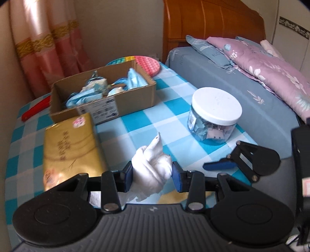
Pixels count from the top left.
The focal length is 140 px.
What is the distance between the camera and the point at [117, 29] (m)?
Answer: about 0.887 m
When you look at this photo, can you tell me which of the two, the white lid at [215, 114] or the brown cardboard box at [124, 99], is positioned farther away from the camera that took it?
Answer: the brown cardboard box
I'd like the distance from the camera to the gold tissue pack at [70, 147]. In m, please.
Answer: about 0.184 m
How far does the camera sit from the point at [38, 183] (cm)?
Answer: about 19.9 cm
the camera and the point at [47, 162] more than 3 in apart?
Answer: yep
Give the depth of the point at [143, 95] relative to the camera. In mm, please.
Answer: about 300 mm
